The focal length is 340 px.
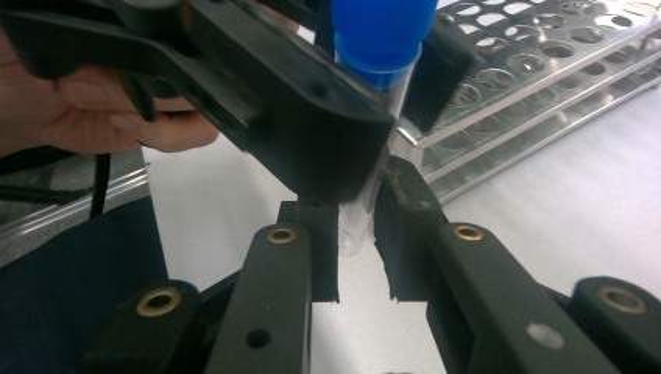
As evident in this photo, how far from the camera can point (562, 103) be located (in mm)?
206

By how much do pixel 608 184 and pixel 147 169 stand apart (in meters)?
0.335

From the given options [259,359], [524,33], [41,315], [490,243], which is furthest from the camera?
[41,315]

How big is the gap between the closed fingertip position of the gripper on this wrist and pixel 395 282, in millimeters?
34

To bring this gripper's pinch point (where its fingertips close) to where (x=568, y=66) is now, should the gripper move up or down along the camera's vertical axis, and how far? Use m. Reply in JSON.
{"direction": "up", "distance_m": 0.071}

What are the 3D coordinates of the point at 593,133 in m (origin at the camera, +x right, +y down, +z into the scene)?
(0.190, -0.039, 0.243)

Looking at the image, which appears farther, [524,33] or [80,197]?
[80,197]

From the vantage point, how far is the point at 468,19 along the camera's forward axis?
0.730 ft

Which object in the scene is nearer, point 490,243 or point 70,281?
point 490,243

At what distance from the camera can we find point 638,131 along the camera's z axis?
238mm

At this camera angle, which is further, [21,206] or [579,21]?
[21,206]

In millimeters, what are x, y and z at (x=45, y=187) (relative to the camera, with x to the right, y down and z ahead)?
(-1025, 4, 1214)

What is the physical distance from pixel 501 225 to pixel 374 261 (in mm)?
80

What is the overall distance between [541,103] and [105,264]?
33.4cm

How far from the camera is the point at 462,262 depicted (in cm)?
6.5

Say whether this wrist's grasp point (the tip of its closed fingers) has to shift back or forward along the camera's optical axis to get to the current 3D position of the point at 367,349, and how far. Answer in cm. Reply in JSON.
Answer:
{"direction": "forward", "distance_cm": 5.8}

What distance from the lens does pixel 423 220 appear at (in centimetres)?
7.8

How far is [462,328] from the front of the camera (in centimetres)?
6.7

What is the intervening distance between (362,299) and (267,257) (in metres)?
0.134

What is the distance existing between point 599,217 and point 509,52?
0.112 meters

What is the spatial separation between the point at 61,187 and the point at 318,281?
4.848 feet

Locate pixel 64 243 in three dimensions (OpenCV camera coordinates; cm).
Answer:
(-22.7, 4.9, 28.8)

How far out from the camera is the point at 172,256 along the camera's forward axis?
0.729ft

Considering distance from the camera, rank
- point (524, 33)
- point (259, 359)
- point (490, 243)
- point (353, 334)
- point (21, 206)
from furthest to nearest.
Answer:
1. point (21, 206)
2. point (524, 33)
3. point (353, 334)
4. point (490, 243)
5. point (259, 359)

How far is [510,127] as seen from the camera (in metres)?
0.197

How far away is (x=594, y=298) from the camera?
2.29 inches

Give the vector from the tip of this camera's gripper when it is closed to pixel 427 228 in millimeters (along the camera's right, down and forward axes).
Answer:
(14, 3, -34)
